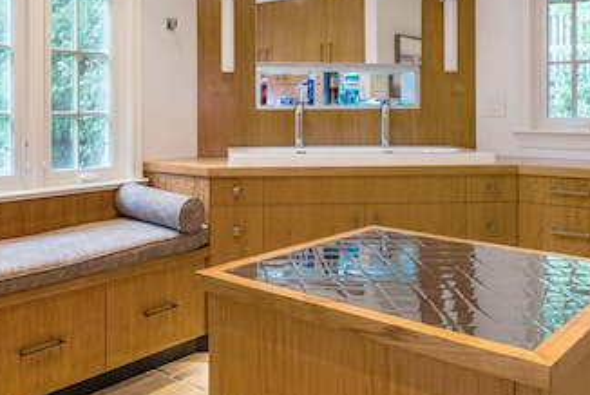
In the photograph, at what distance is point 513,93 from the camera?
374 centimetres

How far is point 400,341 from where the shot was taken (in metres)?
1.14

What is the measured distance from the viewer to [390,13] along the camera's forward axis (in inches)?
146

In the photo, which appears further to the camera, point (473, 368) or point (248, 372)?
point (248, 372)

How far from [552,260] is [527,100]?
2.25 m

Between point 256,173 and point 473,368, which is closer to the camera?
point 473,368

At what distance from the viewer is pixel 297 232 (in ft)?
10.4

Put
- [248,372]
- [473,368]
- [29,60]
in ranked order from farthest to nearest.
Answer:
[29,60], [248,372], [473,368]

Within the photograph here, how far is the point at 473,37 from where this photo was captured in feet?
12.5

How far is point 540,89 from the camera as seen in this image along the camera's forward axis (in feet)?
12.1

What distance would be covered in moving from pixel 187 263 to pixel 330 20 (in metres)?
1.64

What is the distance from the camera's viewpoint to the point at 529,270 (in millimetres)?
1569

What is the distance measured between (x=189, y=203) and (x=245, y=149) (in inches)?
33.9

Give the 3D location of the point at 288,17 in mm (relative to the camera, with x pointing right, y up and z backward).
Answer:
(-39, 1062, -3585)

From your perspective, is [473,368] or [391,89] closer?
[473,368]

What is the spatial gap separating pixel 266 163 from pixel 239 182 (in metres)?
0.18

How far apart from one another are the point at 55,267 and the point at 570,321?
1853mm

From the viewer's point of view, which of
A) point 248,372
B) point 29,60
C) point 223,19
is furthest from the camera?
point 223,19

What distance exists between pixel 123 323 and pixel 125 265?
26 cm

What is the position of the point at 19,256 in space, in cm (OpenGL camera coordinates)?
(-108, -23, -240)

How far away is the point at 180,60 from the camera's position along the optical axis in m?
3.50

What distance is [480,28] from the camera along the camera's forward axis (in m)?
3.80

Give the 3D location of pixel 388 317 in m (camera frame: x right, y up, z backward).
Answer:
(0.17, -0.22, -1.19)
